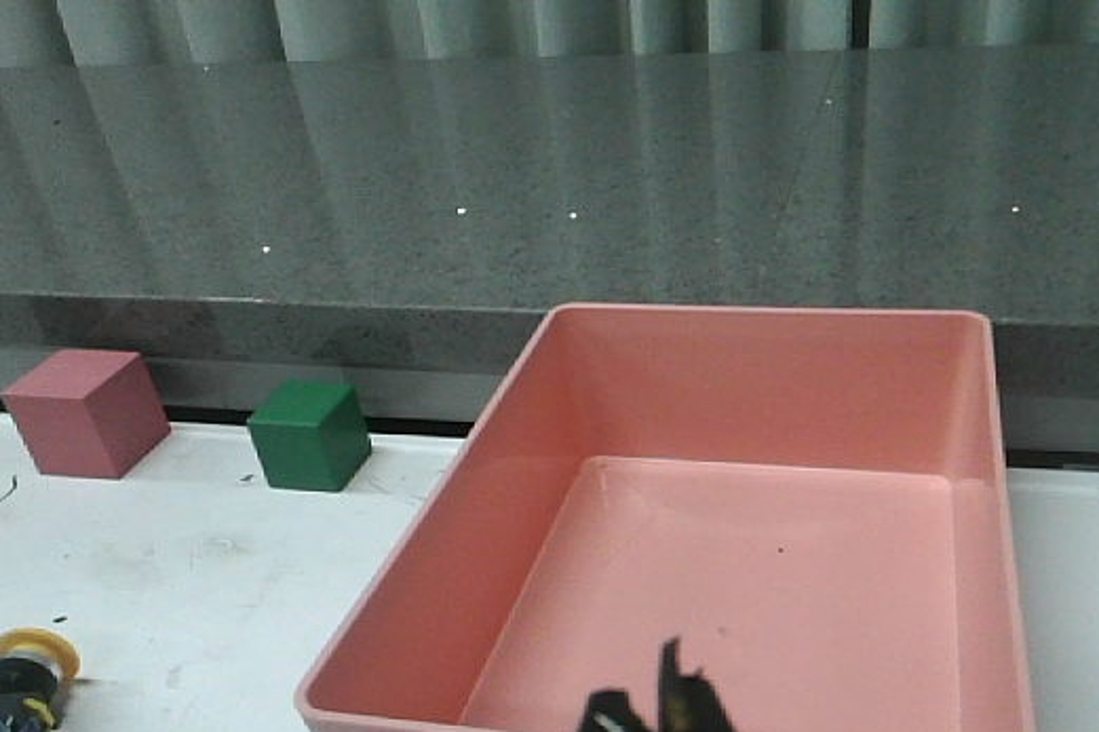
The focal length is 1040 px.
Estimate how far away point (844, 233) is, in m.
0.669
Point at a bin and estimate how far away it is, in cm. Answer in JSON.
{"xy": [454, 570], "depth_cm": 45.9}
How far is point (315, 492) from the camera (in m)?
0.638
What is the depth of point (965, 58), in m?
1.005
